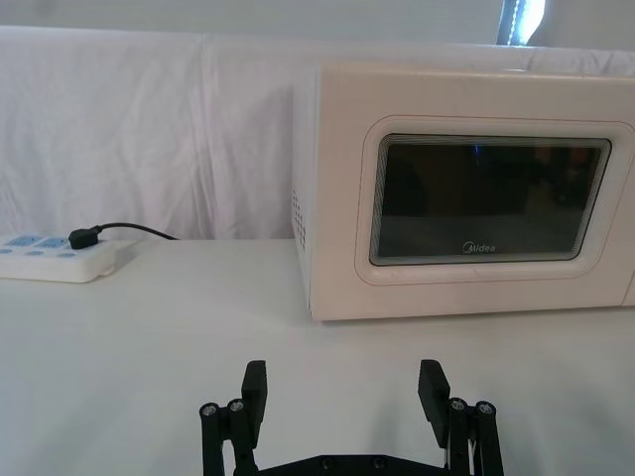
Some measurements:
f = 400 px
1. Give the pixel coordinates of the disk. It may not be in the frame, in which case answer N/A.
N/A
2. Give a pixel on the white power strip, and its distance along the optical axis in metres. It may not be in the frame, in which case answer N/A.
<55, 259>, 0.473 meters
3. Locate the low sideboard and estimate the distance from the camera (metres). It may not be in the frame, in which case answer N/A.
N/A
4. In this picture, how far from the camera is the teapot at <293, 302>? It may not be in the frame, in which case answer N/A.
N/A
